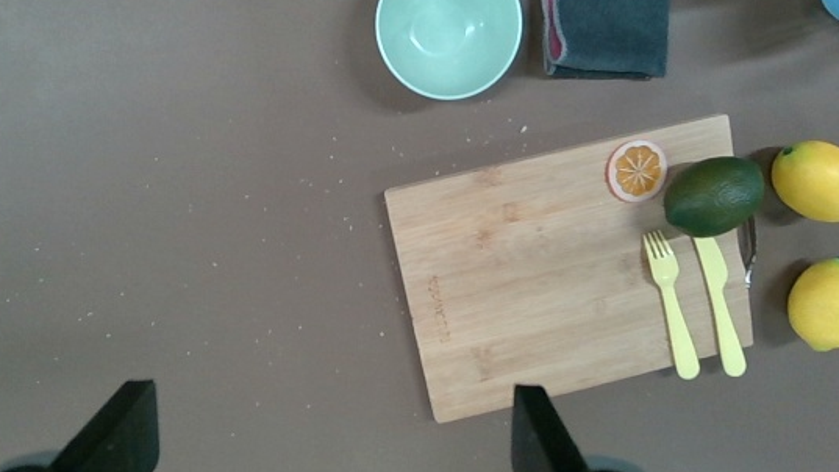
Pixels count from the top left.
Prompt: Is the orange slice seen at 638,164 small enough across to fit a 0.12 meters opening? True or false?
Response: true

